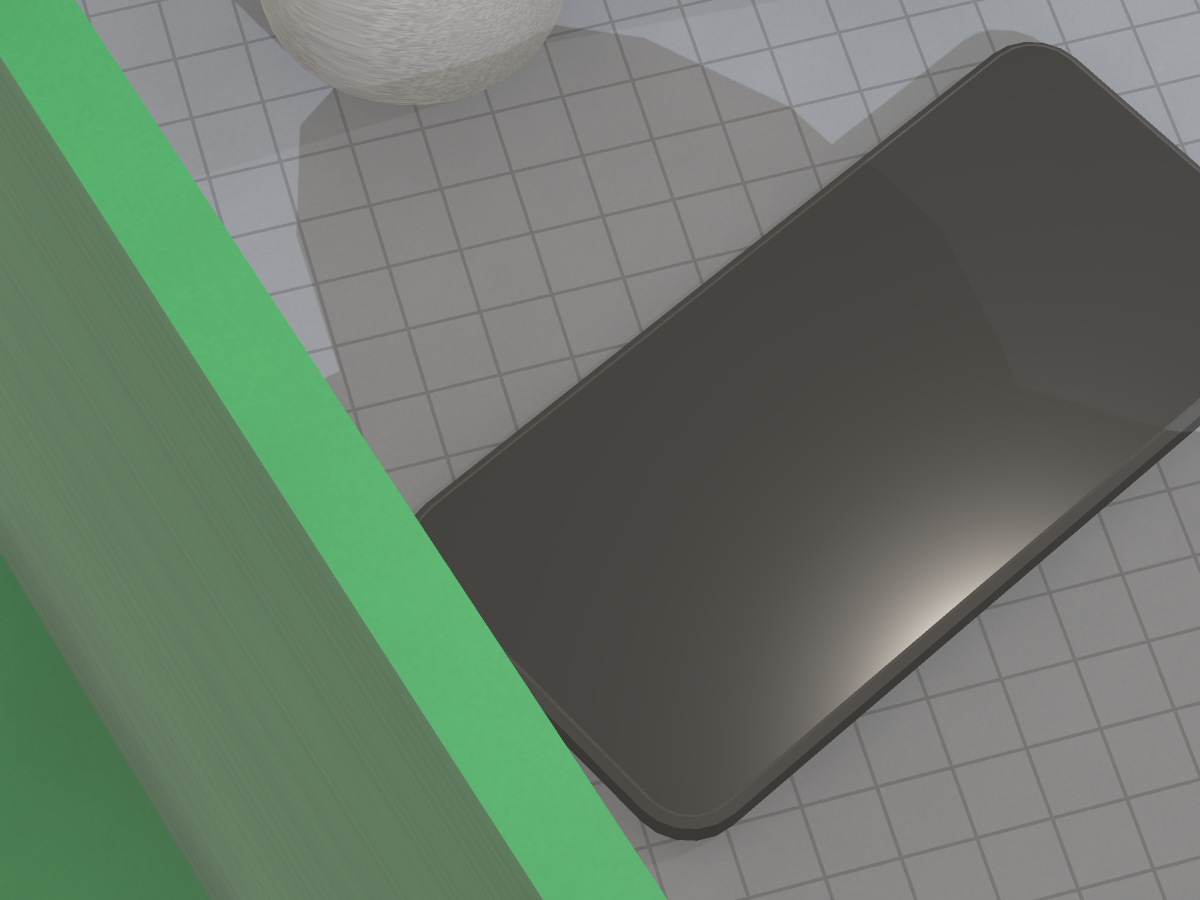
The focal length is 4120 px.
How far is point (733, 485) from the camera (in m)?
0.702
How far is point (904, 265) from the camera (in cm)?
72.3
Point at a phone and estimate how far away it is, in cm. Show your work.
Pixel: (843, 441)
Edges: (730, 263), (996, 599)
Size in the image = sqrt((996 - 730)^2 + (599 - 263)^2) = 429 px
Actual size: about 7.8 cm
Distance from the camera = focal length * actual size / size in the image = 4120 * 7.8 / 429 = 74.9 cm
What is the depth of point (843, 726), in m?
0.686
